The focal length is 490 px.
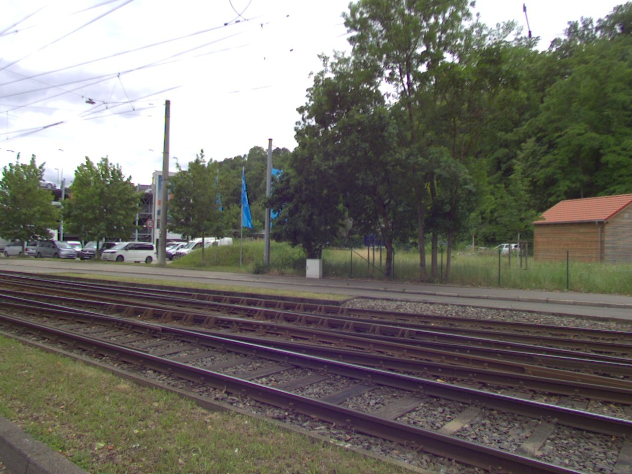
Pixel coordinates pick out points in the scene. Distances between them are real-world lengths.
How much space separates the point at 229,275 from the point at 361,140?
12.7m

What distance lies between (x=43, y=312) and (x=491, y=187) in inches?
756

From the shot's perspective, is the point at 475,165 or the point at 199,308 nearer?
the point at 199,308

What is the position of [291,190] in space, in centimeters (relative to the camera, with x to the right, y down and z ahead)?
(-126, -233, 2491)

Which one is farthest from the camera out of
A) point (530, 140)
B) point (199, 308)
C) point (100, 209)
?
point (530, 140)

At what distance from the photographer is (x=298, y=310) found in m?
12.6

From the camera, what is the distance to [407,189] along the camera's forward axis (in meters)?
24.6

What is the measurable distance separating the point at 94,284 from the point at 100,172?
77.1ft

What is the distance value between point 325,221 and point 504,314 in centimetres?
1442

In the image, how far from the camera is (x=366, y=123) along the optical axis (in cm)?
1930

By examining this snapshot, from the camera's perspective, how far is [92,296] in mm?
14481

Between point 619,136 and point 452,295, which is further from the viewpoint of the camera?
point 619,136

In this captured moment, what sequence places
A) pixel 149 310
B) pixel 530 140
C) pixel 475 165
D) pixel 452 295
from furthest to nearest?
1. pixel 530 140
2. pixel 475 165
3. pixel 452 295
4. pixel 149 310

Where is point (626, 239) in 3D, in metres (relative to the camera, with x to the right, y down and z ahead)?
(19.45, 0.15, 32.28)

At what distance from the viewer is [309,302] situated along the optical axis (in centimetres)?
1369

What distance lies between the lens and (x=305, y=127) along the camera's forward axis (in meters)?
24.6

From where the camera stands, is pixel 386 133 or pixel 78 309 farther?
pixel 386 133

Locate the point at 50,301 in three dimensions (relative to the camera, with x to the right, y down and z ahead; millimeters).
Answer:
(-7079, 1655, 12702)

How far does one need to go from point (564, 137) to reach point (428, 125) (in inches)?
1332

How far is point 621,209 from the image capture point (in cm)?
3185

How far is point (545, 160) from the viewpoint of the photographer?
52.7 m

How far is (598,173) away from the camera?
175 ft

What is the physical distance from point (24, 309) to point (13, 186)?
39950 mm
